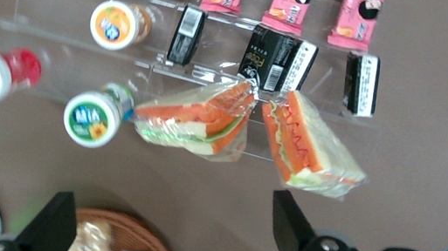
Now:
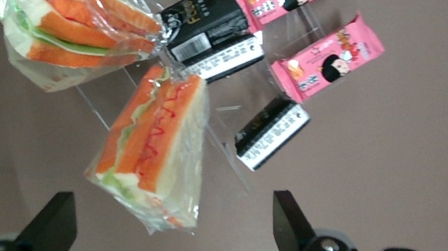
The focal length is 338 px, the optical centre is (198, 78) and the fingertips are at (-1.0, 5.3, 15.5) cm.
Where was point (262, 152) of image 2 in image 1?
[367, 101]
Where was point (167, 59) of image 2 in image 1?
[266, 95]
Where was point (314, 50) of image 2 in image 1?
[346, 10]
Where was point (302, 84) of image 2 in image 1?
[358, 36]
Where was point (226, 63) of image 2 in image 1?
[300, 69]
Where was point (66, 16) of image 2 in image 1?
[212, 121]
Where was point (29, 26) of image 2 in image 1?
[202, 139]
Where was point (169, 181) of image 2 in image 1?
[325, 158]
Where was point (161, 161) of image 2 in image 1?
[313, 151]
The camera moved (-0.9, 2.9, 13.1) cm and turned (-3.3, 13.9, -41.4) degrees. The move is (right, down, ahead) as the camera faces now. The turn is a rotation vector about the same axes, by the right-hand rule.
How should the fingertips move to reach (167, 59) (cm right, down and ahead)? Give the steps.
Same point in image 1: (266, 95)
Lens distortion: small
Without the rotation = (266, 95) rotated by (3.3, -13.9, 41.4) degrees = (169, 89)
Parallax in y = 89 - 59 = 30 px
Pixels from centre = 89 - 78 = 11 px
Depth = (focal length * move down - pixels from centre * move ahead) / parallax = (338 * 2.9 - 11 * 13.1) / 30 = (980.2 - 144.1) / 30 = 836.1 / 30 = 27.9 cm
Right of the camera = (x - centre x) * depth / focal length = (167 - 198) * 27.9 / 338 = -2.6 cm
Down from the camera = (y - centre y) * depth / focal length = (59 - 78) * 27.9 / 338 = -1.6 cm
From the fingertips = (right, down, depth) - fingertips = (-2.6, -1.6, 27.9) - (-1.0, 5.3, 15.5) = (-1.6, -6.9, 12.4) cm
Between the fingers? no
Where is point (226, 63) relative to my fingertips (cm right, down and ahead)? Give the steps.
Same point in image 1: (300, 69)
Lens distortion: small
Without the rotation = (300, 69) rotated by (3.3, -13.9, 41.4) degrees = (210, 91)
Parallax in y = 91 - 63 = 28 px
Pixels from centre = 91 - 78 = 13 px
Depth = (focal length * move down - pixels from centre * move ahead) / parallax = (338 * 2.9 - 13 * 13.1) / 28 = (980.2 - 170.3) / 28 = 809.9 / 28 = 28.9 cm
Right of the camera = (x - centre x) * depth / focal length = (226 - 198) * 28.9 / 338 = 2.4 cm
Down from the camera = (y - centre y) * depth / focal length = (63 - 78) * 28.9 / 338 = -1.3 cm
From the fingertips = (right, down, depth) - fingertips = (2.4, -1.3, 28.9) - (-1.0, 5.3, 15.5) = (3.4, -6.6, 13.4) cm
Between the fingers? no
